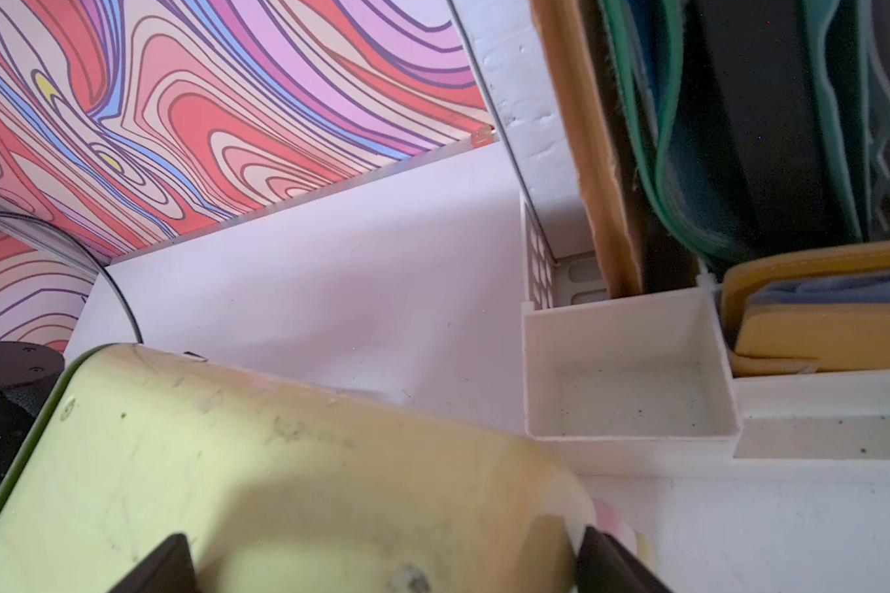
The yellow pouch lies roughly seven inches from the fingertips.
